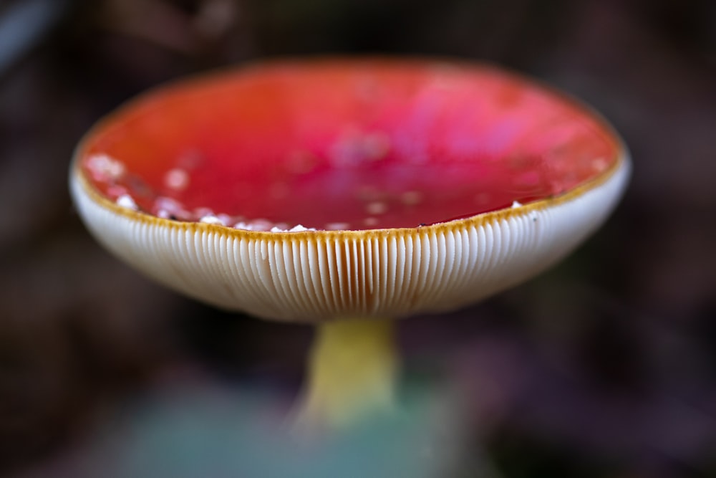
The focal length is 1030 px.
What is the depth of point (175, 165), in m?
0.184
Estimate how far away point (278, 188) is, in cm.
18.0
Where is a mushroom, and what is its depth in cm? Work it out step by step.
Pixel: (349, 197)
Edges: (79, 206), (624, 184)
Size in pixels = sqrt((624 - 79)^2 + (206 - 184)^2) = 545 px
Actual size: about 9.3 cm
Depth = focal length * actual size / size in pixels = 1030 * 9.3 / 545 = 17.6 cm
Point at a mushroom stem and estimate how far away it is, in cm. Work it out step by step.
Pixel: (351, 372)
Edges: (326, 426), (375, 320)
Size in pixels = sqrt((375 - 326)^2 + (426 - 320)^2) = 117 px
Actual size: about 2.2 cm
Depth = focal length * actual size / size in pixels = 1030 * 2.2 / 117 = 19.4 cm
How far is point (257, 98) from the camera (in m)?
0.202
